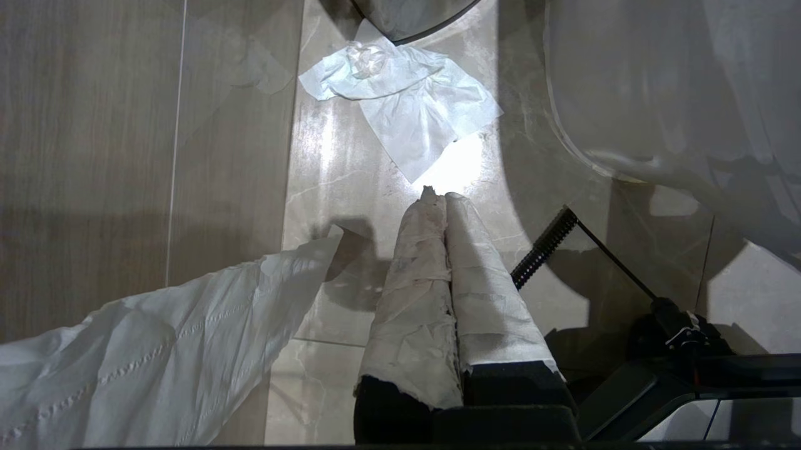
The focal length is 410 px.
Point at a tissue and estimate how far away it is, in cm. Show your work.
Pixel: (406, 106)
Opposite edges: (346, 47), (454, 141)
Span in the image = √((454 − 346)² + (141 − 47)²) = 143 px
Real span ≈ 19.9 cm
Depth = focal length × real span / span in the image = 410 × 19.9 / 143 = 57.1 cm
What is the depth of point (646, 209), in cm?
59.3
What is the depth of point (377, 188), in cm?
58.5
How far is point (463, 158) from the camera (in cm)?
58.3
